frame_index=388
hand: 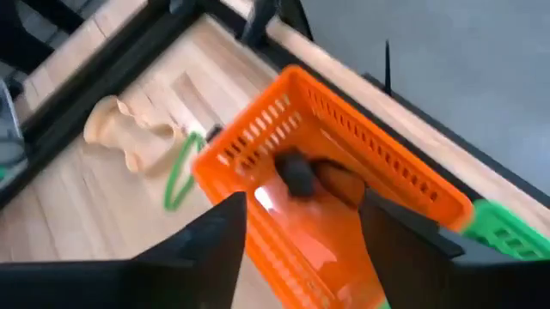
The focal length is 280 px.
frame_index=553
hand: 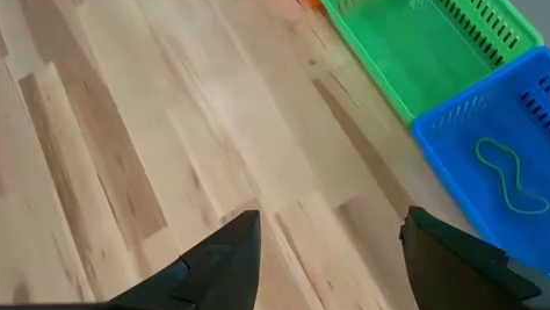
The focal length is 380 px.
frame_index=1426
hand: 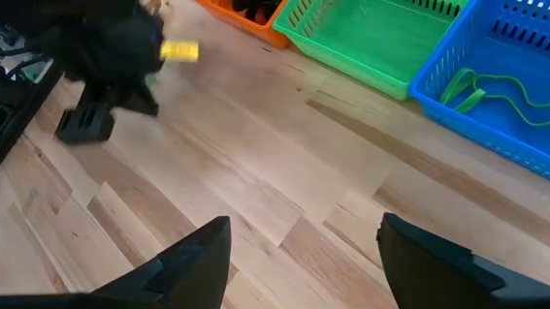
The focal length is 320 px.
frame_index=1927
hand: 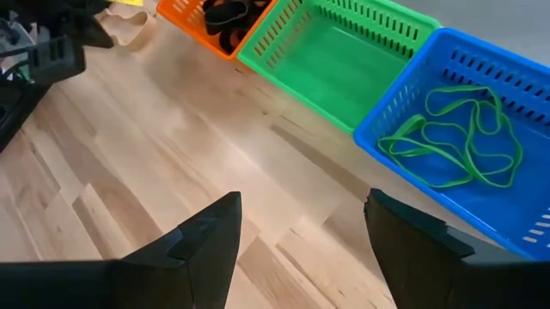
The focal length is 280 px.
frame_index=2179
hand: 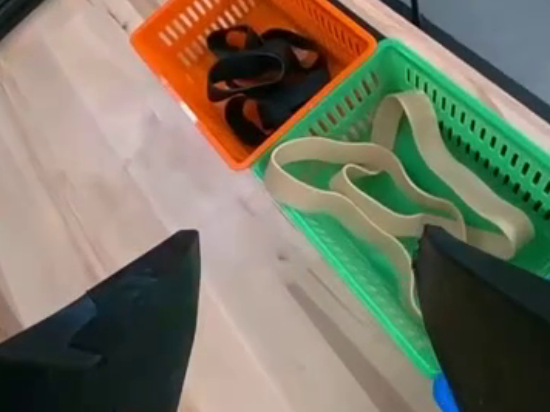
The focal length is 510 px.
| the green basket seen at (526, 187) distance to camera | 10.5 inches |
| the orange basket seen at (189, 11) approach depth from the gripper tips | 11.7 inches |
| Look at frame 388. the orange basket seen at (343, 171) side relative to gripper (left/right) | right |
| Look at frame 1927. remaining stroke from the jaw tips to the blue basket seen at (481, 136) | 5.2 inches |
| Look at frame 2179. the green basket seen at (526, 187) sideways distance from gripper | 5.0 inches right |
